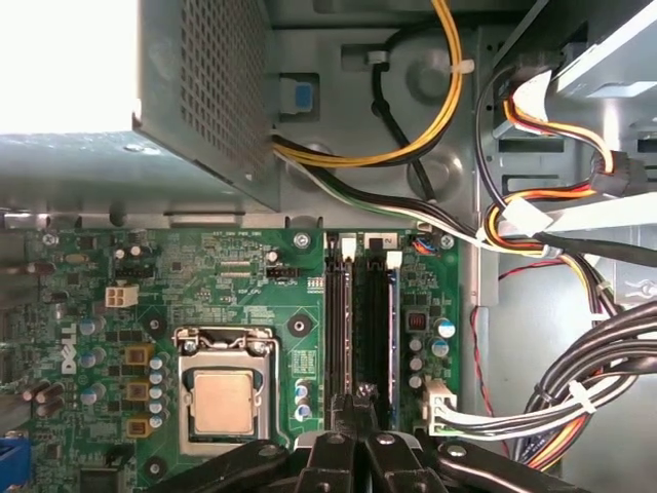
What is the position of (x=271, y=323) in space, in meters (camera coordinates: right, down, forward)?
(-0.028, 0.036, 0.207)

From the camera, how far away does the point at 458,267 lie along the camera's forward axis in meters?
0.205

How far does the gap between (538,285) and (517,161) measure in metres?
0.066

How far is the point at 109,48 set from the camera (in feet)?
0.215

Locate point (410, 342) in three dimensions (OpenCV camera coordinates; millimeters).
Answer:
(40, 43, 195)

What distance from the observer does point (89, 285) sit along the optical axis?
210 mm

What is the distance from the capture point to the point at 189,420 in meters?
0.204

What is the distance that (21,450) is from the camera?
0.206 metres

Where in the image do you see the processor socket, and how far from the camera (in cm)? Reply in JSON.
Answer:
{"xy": [224, 402], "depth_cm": 20.2}

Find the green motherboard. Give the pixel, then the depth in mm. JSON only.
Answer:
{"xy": [237, 278], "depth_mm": 208}

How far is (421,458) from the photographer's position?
0.101 meters

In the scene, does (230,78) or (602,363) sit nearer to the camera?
(230,78)

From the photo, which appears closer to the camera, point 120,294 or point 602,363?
point 602,363

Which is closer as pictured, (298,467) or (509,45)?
(298,467)

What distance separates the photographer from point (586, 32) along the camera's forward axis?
0.130 metres

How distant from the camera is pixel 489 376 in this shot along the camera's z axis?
0.216 m

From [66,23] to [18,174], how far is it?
6.0cm

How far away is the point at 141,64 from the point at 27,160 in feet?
0.147

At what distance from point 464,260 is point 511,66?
9.8 cm
